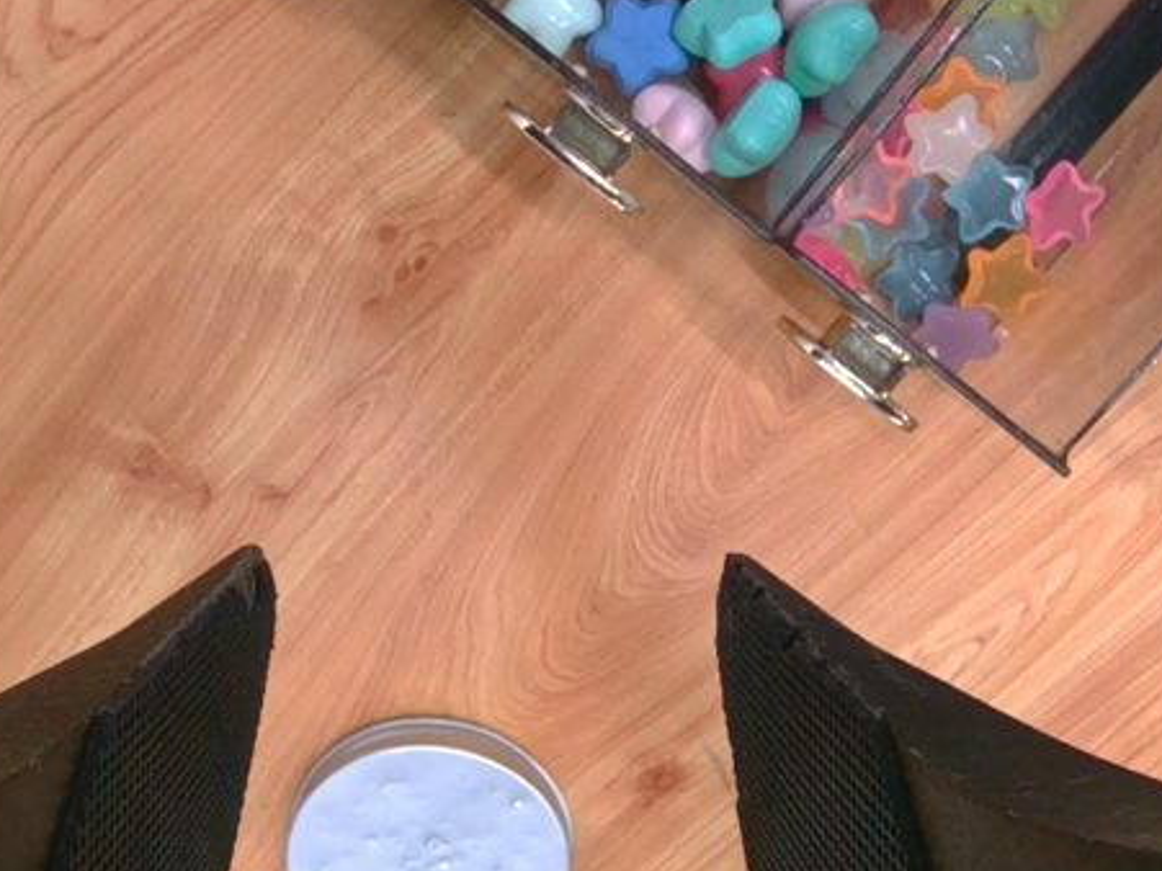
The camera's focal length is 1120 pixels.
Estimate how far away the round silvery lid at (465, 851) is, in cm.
32.8
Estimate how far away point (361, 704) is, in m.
0.33
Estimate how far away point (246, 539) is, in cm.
31.3
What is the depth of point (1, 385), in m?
0.30
